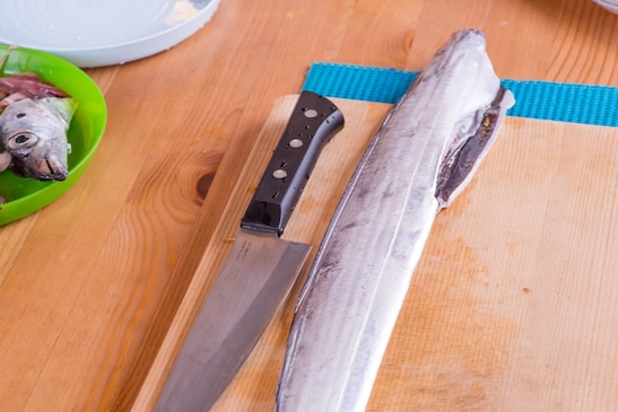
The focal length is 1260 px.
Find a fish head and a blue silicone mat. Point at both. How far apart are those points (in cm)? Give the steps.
Fish head: at (38, 155), depth ≈ 99.3 cm
Blue silicone mat: at (523, 93), depth ≈ 106.8 cm
Offset across the image ≈ 39.5 cm
Depth offset = 106.8 - 99.3 = 7.5 cm
Total distance = √(offset across the image² + depth offset²) = √(39.5² + 7.5²) = 40.2 cm
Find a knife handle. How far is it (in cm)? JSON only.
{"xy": [292, 163], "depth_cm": 98.0}
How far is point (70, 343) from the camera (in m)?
0.955
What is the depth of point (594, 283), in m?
0.908
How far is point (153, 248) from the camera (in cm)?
101.2
